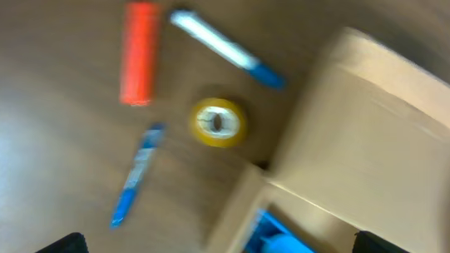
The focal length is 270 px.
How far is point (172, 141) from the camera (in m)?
0.33
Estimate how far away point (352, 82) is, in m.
0.25
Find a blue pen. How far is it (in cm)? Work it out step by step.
Pixel: (152, 138)
Endpoints: (112, 226), (159, 123)
Size in the image = sqrt((159 - 112)^2 + (226 - 123)^2) = 113 px
True size: about 14.2 cm
Distance from the camera = focal length * true size / size in the image = 270 * 14.2 / 113 = 33.9 cm
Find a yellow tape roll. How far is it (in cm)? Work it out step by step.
Pixel: (217, 117)
Endpoints: (190, 122), (245, 122)
Size in the image = 245 - 190 = 55 px
True size: about 6.4 cm
Distance from the camera = focal length * true size / size in the image = 270 * 6.4 / 55 = 31.4 cm
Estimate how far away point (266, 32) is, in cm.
31.5
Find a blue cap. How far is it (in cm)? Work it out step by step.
Pixel: (263, 74)
Endpoints: (253, 66), (281, 87)
Size in the image = sqrt((281 - 253)^2 + (87 - 66)^2) = 35 px
True size: about 4.1 cm
Distance from the camera = focal length * true size / size in the image = 270 * 4.1 / 35 = 31.6 cm
